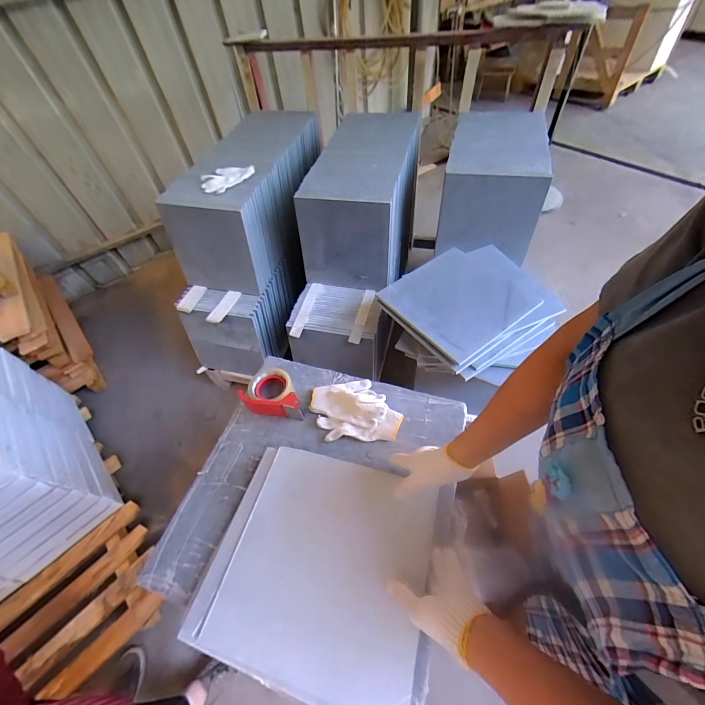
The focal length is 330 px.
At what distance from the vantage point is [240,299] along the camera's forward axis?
48.01 inches

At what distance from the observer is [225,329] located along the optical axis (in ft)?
4.00

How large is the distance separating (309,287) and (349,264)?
195 mm

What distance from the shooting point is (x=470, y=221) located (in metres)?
1.10

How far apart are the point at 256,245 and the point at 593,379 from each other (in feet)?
3.87

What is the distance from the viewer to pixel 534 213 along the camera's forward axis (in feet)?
3.53

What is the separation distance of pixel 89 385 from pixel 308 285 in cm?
122.4

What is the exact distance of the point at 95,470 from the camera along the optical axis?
1153mm

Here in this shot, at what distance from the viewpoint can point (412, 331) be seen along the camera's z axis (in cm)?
83.3

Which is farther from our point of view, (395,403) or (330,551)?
(395,403)

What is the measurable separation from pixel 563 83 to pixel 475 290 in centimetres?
195.3

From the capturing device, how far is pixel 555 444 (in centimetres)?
26.2

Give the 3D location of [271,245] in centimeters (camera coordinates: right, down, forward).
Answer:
(-31.2, -41.4, 127.3)

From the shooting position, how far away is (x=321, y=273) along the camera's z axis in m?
1.21

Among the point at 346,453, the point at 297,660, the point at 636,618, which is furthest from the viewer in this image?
the point at 346,453

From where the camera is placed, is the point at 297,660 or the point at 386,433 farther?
the point at 386,433

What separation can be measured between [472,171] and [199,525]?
121.3 centimetres

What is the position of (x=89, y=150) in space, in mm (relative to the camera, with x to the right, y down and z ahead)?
(-1429, -1098, 1788)

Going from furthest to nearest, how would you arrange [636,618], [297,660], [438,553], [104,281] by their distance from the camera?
[104,281] → [438,553] → [297,660] → [636,618]

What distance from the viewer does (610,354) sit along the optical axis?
0.24m

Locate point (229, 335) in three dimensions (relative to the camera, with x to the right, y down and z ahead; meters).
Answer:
(-0.465, -0.064, 1.243)

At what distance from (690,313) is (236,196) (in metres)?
1.23

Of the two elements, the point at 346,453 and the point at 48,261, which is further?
the point at 48,261
